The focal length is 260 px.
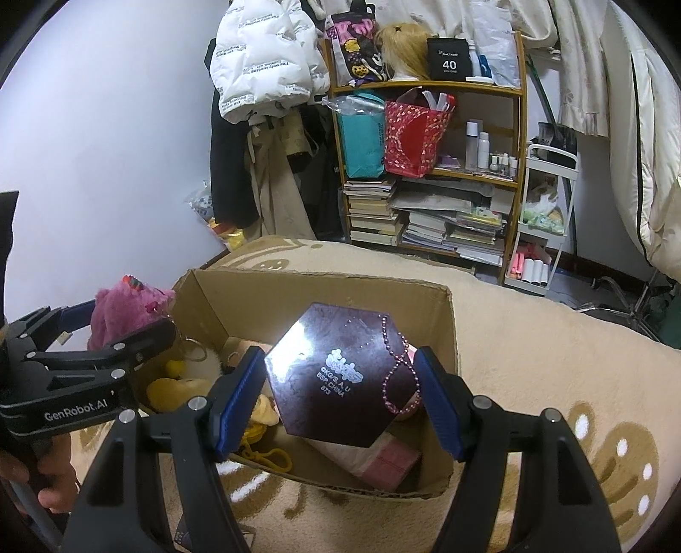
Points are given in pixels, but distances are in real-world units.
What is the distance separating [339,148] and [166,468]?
1029mm

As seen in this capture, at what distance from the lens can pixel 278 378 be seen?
0.364 feet

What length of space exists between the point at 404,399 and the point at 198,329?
0.23 meters

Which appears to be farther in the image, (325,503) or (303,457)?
(303,457)

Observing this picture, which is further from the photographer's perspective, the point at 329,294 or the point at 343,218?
the point at 343,218

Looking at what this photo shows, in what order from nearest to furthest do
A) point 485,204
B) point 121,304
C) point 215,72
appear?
point 121,304
point 215,72
point 485,204

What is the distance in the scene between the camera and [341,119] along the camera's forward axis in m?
0.78

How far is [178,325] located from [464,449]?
254mm

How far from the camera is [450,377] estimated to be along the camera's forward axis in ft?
0.29

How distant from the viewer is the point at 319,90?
0.71 m

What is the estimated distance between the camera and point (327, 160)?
3.469ft

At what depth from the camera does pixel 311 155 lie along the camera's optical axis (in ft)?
3.36

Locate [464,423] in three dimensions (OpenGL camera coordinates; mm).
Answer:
(38, -43, -65)

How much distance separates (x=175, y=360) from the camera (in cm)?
20.9

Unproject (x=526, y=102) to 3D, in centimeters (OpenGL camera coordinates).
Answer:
(56.6, 54.3, -49.4)

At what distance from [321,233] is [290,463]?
1093 mm

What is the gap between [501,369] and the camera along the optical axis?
9.09 inches

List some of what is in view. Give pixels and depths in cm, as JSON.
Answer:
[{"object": "box", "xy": [319, 289], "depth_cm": 21.3}]
